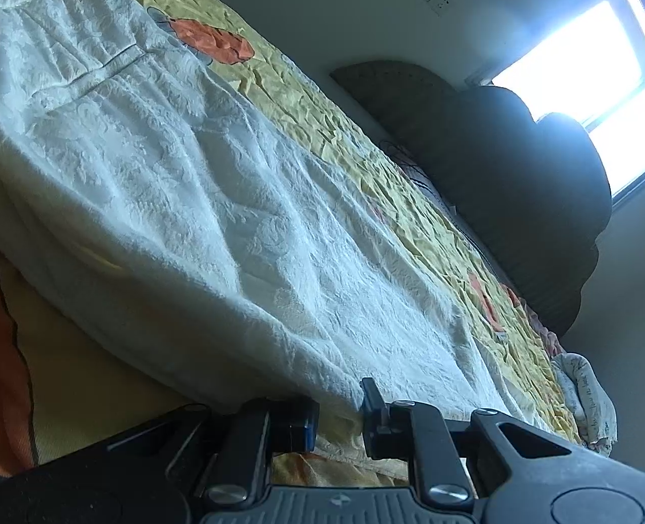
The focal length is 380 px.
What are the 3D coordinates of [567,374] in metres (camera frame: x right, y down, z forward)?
(0.854, 0.374, 1.071)

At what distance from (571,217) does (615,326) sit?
96.7cm

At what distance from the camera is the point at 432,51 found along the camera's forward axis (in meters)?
1.255

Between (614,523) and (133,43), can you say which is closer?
(614,523)

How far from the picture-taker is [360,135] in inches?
26.82

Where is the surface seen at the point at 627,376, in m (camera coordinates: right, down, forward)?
(1.843, 0.642, 1.648)

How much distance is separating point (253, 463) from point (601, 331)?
2704mm

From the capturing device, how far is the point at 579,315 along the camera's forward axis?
6.706 ft

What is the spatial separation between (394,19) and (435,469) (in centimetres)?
149.7

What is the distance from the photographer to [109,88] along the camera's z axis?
14.4 cm

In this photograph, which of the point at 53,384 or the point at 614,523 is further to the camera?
the point at 53,384

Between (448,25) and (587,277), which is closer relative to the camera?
(448,25)

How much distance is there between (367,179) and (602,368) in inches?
90.64

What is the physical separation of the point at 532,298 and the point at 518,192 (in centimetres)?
69.7

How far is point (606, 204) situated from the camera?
157.0 cm

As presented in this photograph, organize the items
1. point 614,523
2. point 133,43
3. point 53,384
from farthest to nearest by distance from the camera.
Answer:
point 133,43
point 53,384
point 614,523

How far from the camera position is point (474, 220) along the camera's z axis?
1.632 m

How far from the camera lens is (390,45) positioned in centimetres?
124.5

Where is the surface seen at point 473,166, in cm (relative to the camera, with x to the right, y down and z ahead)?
(63.8, -42.1, 148.5)

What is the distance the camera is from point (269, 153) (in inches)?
8.79

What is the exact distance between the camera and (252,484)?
6.0 cm

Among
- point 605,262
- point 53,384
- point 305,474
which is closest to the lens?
point 53,384

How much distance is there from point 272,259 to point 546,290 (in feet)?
7.087
